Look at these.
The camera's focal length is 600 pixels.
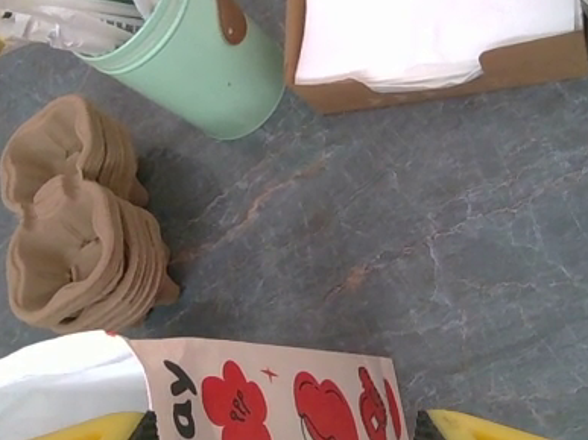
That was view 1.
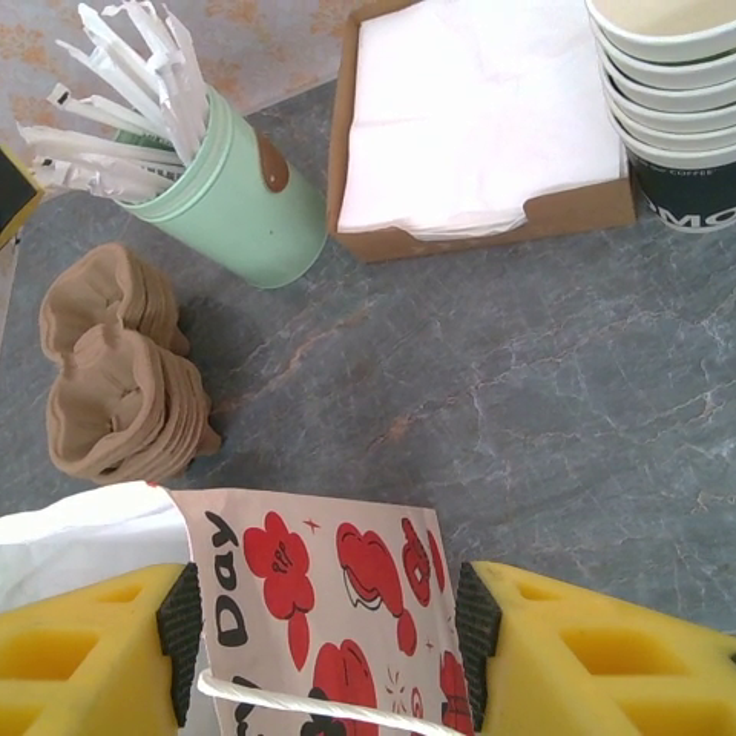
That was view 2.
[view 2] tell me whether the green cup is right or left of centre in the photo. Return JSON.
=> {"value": "left"}
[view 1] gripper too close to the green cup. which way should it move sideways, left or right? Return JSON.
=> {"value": "right"}
